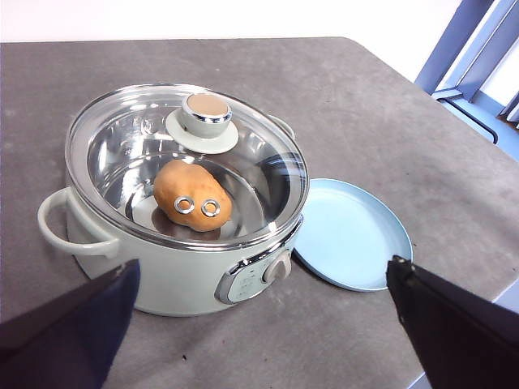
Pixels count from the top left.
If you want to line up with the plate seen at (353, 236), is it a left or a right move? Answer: right
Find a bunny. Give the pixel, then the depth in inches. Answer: not in frame
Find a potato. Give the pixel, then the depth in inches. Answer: (192, 195), 15.1 in
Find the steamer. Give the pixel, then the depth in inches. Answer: (179, 275), 12.4 in
